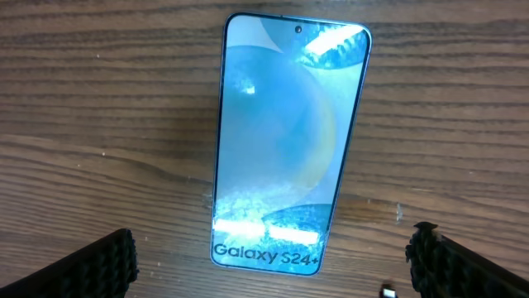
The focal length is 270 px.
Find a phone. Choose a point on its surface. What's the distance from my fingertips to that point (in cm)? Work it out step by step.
Where the fingertips would meet: pixel (262, 244), depth: about 9.5 cm
Phone: pixel (294, 58), depth: about 13.8 cm
Forward = object depth - fingertip depth = 13.8 - 9.5 = 4.3 cm
Right of the fingertips: about 1.6 cm
Down from the fingertips: about -8.0 cm
Total distance = sqrt(forward^2 + right^2 + down^2) = sqrt(4.3^2 + 1.6^2 + (-8.0)^2) = 9.2 cm
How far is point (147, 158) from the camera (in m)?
0.167
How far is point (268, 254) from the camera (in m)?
0.178
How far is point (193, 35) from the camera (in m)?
0.144
